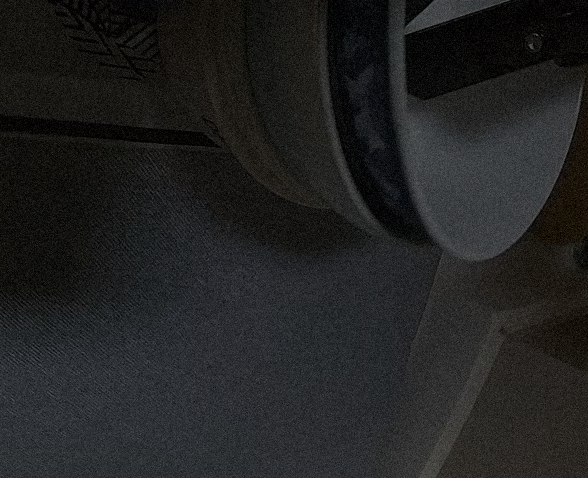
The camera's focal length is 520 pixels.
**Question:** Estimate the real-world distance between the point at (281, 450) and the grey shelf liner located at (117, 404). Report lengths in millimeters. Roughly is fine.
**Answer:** 116

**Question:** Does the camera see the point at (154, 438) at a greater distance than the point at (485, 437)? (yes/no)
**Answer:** No.

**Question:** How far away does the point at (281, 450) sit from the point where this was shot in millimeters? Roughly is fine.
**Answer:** 291

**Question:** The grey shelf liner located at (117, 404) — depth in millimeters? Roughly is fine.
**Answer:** 211

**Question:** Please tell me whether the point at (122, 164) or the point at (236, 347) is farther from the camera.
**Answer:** point at (236, 347)

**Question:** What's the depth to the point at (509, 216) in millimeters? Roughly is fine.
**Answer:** 152

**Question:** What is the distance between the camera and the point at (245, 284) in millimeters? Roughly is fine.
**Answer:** 230

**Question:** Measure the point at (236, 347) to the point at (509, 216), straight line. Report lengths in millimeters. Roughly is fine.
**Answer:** 139

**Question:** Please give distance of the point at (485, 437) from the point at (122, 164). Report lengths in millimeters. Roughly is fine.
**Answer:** 271

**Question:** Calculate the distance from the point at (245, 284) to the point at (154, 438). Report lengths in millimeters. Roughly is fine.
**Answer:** 86

